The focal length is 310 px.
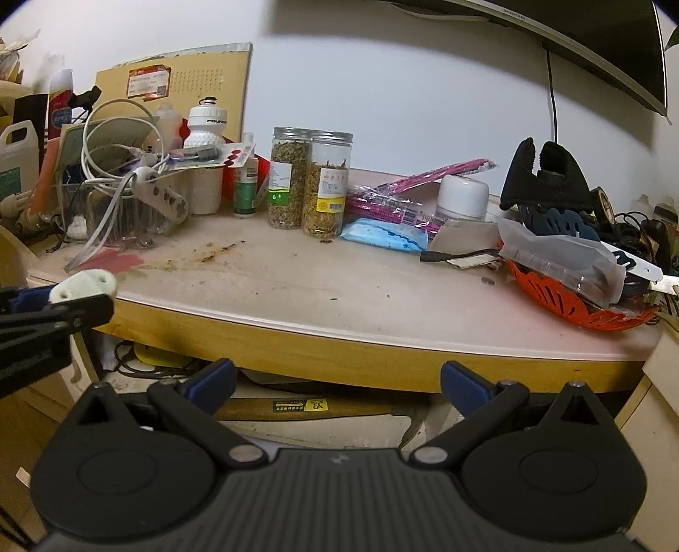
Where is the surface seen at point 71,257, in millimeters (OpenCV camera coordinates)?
(-333, -35, 287)

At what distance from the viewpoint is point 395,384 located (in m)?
0.259

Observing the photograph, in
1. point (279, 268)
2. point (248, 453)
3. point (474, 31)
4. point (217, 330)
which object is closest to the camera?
point (248, 453)

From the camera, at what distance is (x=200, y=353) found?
0.261 m

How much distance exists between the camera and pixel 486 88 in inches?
18.82

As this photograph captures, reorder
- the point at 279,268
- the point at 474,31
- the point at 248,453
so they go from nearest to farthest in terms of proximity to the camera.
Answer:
1. the point at 248,453
2. the point at 279,268
3. the point at 474,31

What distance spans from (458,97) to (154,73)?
61.8 centimetres

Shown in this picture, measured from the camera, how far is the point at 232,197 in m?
0.510

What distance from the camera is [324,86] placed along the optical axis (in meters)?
0.509

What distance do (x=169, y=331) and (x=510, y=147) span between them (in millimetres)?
655

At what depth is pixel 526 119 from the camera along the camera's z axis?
493 millimetres

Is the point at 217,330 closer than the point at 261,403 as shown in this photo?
Yes

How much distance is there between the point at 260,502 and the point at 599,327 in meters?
0.380

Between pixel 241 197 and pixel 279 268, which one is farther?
pixel 241 197

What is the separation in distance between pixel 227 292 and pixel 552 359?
1.018 ft

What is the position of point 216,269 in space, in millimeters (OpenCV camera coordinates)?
(-126, -17, 310)

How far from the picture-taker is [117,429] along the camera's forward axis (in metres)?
0.053

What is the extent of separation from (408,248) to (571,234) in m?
0.215

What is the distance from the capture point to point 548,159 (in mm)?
335

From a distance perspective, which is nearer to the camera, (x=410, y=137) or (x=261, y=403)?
(x=261, y=403)

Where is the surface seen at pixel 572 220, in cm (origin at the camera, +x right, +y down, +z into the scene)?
(25.6, -7.1, 26.7)

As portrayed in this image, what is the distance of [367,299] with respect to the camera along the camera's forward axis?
0.293 metres

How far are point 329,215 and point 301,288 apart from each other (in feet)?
0.530
